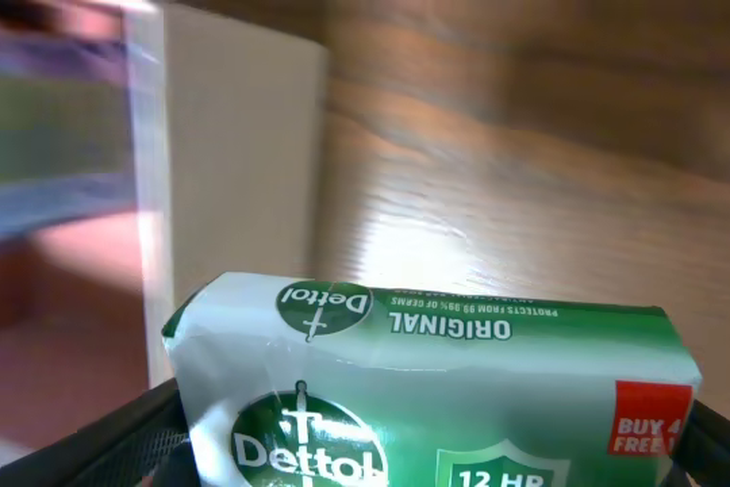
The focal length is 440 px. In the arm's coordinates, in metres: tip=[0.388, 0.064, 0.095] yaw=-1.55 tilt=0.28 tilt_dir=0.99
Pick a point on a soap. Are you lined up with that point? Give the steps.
Soap: pixel (437, 392)
Going straight down, the gripper lands at: (476, 256)
Gap right in the image ≈ 0.009 m (as if seen from straight overhead; perspective puts the point's pixel left of the landing spot)
Gap up in the image ≈ 0.021 m (as if seen from straight overhead; perspective puts the point's pixel below the landing spot)
Image right, in the arm's axes = (cos(yaw), sin(yaw)) = (cos(-1.55), sin(-1.55)) = (0.021, -1.000)
Image up, in the arm's axes = (-sin(yaw), cos(yaw)) = (1.000, 0.021)
Move = gap right * image right + gap up * image up = 0.009 * (0.021, -1.000) + 0.021 * (1.000, 0.021) = (0.021, -0.009) m
Goal = tip + move = (0.388, 0.064) + (0.021, -0.009) = (0.409, 0.055) m
Distance to move = sqrt(0.021^2 + (-0.009)^2) = 0.023 m
Lined up (within 0.02 m)? 0.023 >= 0.02, so no
